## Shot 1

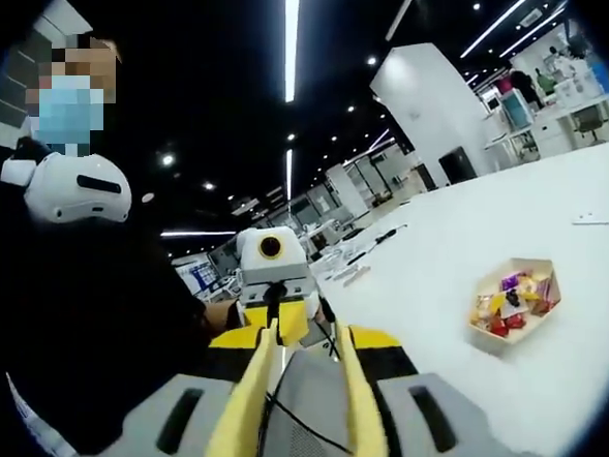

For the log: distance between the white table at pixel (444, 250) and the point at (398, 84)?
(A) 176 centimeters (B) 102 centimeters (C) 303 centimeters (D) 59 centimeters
(C)
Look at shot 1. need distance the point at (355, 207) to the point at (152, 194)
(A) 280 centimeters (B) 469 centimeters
(B)
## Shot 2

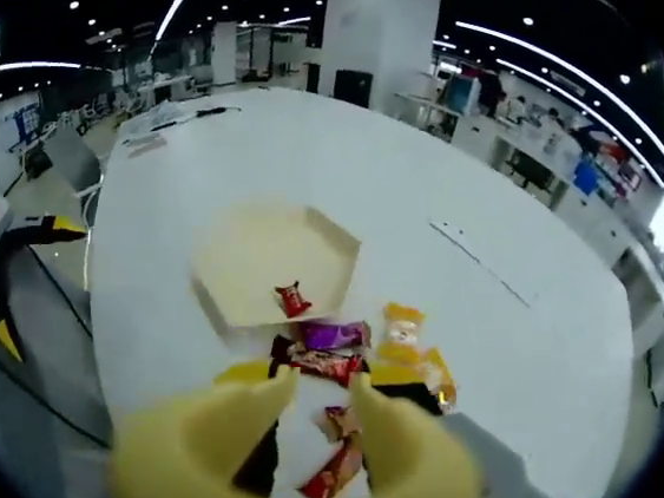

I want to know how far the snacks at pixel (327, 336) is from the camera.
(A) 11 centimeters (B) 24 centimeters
(B)
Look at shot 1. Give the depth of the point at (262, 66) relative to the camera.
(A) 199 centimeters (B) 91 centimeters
(A)
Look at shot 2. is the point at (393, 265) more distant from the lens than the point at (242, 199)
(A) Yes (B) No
(B)
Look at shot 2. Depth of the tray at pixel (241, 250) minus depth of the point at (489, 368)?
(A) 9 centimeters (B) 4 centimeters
(A)
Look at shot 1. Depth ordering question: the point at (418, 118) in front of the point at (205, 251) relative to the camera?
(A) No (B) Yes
(B)
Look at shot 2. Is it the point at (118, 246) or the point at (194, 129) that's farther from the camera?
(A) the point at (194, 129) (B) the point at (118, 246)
(A)
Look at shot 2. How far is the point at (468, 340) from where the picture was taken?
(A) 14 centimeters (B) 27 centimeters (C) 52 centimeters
(B)
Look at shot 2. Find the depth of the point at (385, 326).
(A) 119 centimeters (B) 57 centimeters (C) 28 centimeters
(C)
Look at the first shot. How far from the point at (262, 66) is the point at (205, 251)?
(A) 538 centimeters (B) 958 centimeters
(A)
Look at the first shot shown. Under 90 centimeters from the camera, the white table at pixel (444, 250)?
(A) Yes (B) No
(A)
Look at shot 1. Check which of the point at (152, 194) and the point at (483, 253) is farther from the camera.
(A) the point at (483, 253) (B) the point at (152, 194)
(B)
